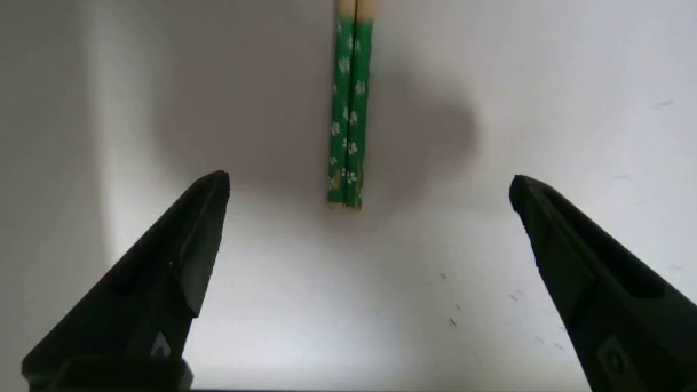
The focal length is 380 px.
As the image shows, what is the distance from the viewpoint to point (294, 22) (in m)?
0.153

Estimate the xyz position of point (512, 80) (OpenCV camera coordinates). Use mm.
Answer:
(72, -51, 164)

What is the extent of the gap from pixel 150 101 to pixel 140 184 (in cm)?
3.5

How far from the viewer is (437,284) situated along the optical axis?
0.184 meters

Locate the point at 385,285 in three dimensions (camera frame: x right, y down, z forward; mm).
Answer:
(18, 43, 182)

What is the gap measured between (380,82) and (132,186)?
11.4 cm

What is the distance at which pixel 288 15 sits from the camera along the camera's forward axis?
0.500 ft

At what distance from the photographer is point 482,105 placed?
16.6 centimetres

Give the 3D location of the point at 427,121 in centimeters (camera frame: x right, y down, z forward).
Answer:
(3.5, -3.3, 16.7)

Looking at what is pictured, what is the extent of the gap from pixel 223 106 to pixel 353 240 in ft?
0.271

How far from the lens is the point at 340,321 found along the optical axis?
182mm

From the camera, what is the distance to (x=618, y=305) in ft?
0.259

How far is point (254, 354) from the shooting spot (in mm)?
179

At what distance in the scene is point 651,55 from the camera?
16.4 cm

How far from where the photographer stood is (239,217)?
0.167 m

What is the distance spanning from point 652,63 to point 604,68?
2.2 centimetres

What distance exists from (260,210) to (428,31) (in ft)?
0.350

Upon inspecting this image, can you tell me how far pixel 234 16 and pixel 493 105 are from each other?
117 millimetres
